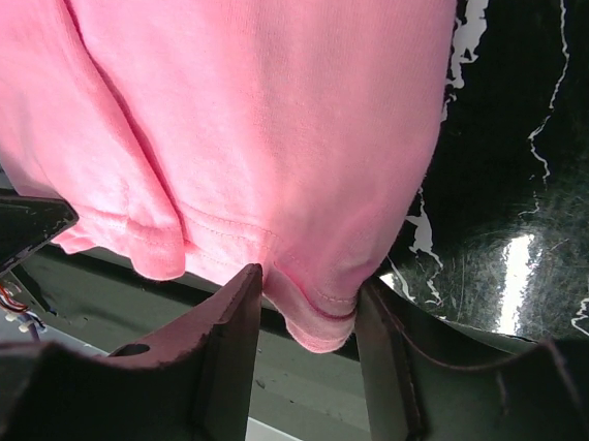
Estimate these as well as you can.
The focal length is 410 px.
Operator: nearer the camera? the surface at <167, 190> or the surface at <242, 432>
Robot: The surface at <242, 432>
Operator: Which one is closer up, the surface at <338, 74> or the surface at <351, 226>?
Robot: The surface at <338, 74>
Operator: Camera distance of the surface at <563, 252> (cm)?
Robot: About 10.5 centimeters
